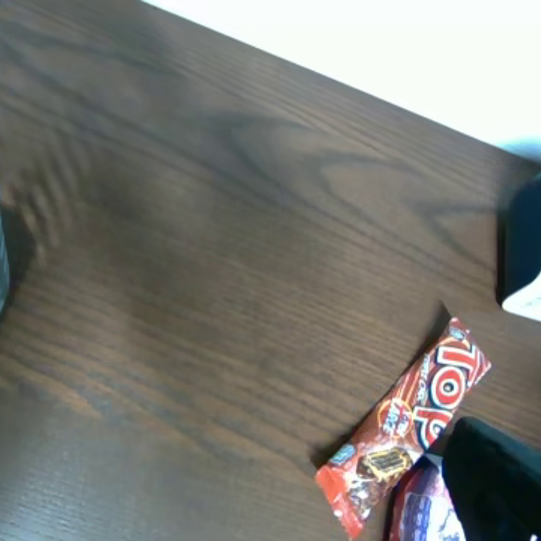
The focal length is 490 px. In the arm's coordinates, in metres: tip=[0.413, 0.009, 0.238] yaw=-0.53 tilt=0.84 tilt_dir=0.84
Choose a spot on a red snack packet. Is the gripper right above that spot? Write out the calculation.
Red snack packet: at (409, 418)
Where the gripper would land: (124, 450)
Gap right in the picture ≈ 0.197 m
Gap up in the picture ≈ 0.023 m
Picture right, in the arm's axes = (cos(yaw), sin(yaw)) = (cos(-0.53), sin(-0.53)) = (0.863, -0.506)
Picture up, in the arm's axes = (-sin(yaw), cos(yaw)) = (0.506, 0.863)
Move = gap right × picture right + gap up × picture up = 0.197 × (0.863, -0.506) + 0.023 × (0.506, 0.863) = (0.182, -0.080) m
Goal = tip + move = (0.413, 0.009) + (0.182, -0.080) = (0.595, -0.071) m
Length of the move = √(0.182² + (-0.080)²) = 0.199 m
Lined up (within 0.02 m)? 0.199 ≥ 0.02, so no
